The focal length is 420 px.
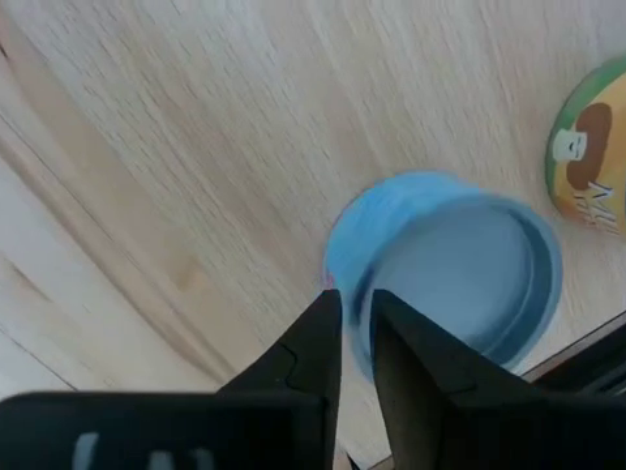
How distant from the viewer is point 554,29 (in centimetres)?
13.2

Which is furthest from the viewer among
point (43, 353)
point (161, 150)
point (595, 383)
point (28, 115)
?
point (595, 383)

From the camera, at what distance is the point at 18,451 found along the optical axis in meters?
0.035

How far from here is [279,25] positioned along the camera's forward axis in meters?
0.115

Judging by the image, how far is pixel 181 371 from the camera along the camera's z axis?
0.198 metres

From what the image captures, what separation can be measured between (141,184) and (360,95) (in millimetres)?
92

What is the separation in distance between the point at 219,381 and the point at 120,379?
0.045m

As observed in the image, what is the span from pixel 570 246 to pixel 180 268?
0.522ft

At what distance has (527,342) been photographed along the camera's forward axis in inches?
5.15

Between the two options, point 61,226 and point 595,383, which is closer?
point 61,226

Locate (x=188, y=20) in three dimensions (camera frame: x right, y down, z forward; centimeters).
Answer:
(-3.2, -5.5, 10.9)

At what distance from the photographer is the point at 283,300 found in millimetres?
145

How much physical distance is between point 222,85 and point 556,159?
4.41 inches

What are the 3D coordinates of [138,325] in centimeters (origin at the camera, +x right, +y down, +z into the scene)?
(-7.6, 4.0, 18.5)

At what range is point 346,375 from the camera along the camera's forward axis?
0.537ft

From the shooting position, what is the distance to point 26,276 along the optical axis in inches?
6.58

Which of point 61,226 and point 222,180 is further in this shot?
point 61,226

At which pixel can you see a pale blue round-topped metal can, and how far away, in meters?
[455, 281], 0.129 meters
